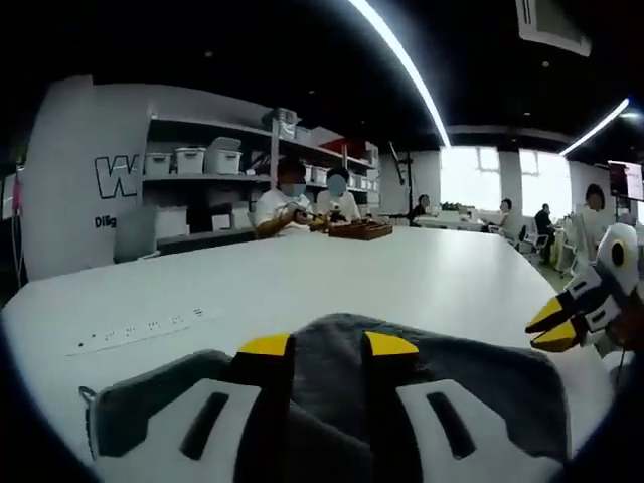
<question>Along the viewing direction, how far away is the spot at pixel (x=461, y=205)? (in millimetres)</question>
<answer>It's 3097 mm away.</answer>
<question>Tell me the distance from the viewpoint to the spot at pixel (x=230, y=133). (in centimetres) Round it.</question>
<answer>I'd estimate 201 cm.</answer>
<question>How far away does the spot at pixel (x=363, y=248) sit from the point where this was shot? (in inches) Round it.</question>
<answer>33 in from the camera.</answer>
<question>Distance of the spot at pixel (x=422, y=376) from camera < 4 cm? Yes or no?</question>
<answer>no</answer>
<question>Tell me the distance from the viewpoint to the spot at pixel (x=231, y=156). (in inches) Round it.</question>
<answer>About 74 in.</answer>
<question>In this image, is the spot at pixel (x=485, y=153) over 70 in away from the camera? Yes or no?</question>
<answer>yes</answer>
